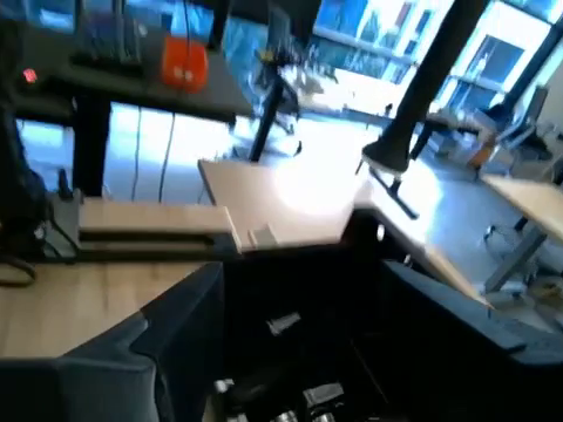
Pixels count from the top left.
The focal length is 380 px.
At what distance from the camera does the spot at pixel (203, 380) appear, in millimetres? 83 millimetres
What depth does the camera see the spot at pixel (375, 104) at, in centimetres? 238.1 centimetres
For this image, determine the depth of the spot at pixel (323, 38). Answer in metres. 3.482 metres
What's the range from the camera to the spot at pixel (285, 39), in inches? 108.6 inches
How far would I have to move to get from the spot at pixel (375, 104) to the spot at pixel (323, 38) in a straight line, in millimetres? 1450 millimetres
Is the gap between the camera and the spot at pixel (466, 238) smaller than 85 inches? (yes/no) no
